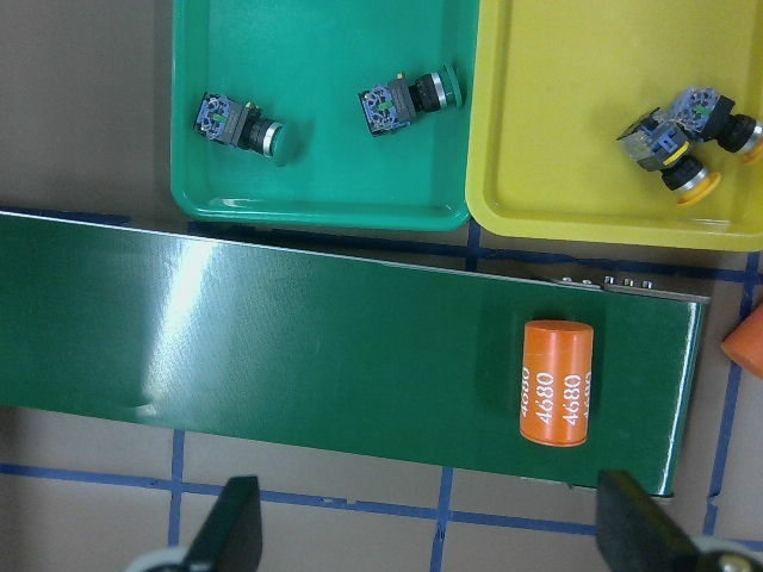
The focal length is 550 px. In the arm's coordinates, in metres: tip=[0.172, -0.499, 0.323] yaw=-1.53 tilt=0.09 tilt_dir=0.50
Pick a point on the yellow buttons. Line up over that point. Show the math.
Yellow buttons: pixel (680, 135)
Spot straight below the gripper: (414, 352)
Offset right in the picture ≈ 0.208 m
Offset up in the picture ≈ 0.161 m
Picture right, in the arm's axes = (cos(yaw), sin(yaw)) = (cos(-1.53), sin(-1.53)) = (0.041, -0.999)
Picture up, in the arm's axes = (-sin(yaw), cos(yaw)) = (0.999, 0.041)
Move = offset right × picture right + offset up × picture up = 0.208 × (0.041, -0.999) + 0.161 × (0.999, 0.041) = (0.169, -0.201) m
New position = tip + move = (0.172, -0.499) + (0.169, -0.201) = (0.341, -0.700) m
Distance to move = √(0.169² + (-0.201)²) = 0.263 m
Already lined up (within 0.02 m)? 0.263 ≥ 0.02, so no
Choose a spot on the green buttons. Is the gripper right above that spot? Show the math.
Green buttons: pixel (239, 120)
Spot straight below the gripper: (414, 352)
Offset right in the picture ≈ -0.136 m
Offset up in the picture ≈ 0.184 m
Picture right, in the arm's axes = (cos(yaw), sin(yaw)) = (cos(-1.53), sin(-1.53)) = (0.041, -0.999)
Picture up, in the arm's axes = (-sin(yaw), cos(yaw)) = (0.999, 0.041)
Move = offset right × picture right + offset up × picture up = -0.136 × (0.041, -0.999) + 0.184 × (0.999, 0.041) = (0.178, 0.143) m
New position = tip + move = (0.172, -0.499) + (0.178, 0.143) = (0.350, -0.356) m
Distance to move = √(0.178² + 0.143²) = 0.228 m
Lined up (within 0.02 m)? 0.228 ≥ 0.02, so no
